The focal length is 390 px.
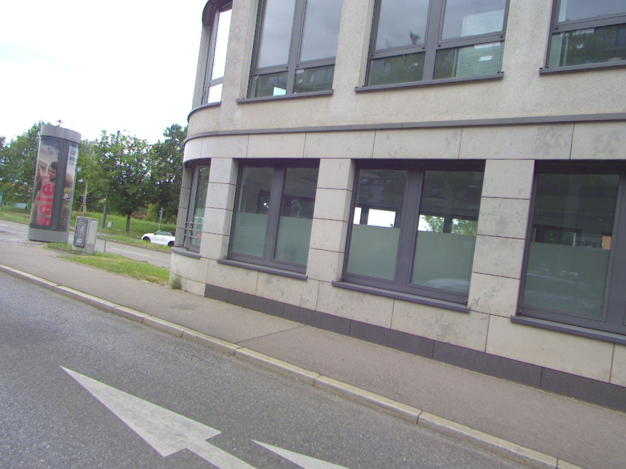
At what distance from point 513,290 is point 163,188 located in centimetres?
4498

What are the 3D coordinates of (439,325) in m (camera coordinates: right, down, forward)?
(1.79, 1.23, 5.32)

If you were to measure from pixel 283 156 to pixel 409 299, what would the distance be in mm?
3391

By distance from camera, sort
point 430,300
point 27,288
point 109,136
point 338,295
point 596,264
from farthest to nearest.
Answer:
point 109,136 > point 27,288 > point 338,295 > point 430,300 > point 596,264

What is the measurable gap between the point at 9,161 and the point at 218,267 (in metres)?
62.9

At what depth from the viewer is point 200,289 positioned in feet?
26.3

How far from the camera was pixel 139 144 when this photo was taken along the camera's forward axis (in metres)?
42.5

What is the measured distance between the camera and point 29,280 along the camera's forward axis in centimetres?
792

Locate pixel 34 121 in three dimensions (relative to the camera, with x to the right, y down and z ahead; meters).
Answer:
(-41.45, -16.19, 59.99)

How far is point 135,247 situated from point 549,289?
95.2 ft

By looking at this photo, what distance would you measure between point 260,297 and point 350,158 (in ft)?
9.56

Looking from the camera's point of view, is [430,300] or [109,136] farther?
[109,136]

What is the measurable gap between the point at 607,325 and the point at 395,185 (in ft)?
17.9

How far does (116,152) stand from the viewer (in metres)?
39.5

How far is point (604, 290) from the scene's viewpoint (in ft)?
14.9

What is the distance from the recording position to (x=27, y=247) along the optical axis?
13.6 metres

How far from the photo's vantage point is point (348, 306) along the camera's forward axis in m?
6.13

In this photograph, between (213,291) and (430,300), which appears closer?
(430,300)

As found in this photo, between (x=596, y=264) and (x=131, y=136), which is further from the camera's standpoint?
(x=131, y=136)

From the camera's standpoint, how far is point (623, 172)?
4.50 meters

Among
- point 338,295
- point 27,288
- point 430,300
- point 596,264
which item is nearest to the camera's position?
point 596,264

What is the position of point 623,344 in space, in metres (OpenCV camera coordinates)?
(3.51, 1.20, 4.18)

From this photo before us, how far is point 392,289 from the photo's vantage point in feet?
19.6
